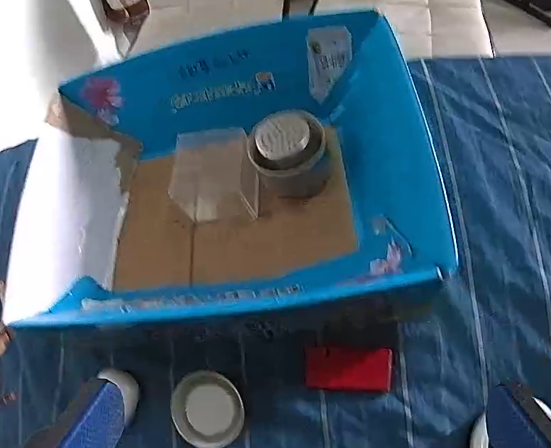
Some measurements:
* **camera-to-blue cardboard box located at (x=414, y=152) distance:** 29.8 centimeters.
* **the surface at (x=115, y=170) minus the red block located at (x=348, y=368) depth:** 11.1 centimeters.
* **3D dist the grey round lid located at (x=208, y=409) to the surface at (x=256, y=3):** 99.9 centimeters.
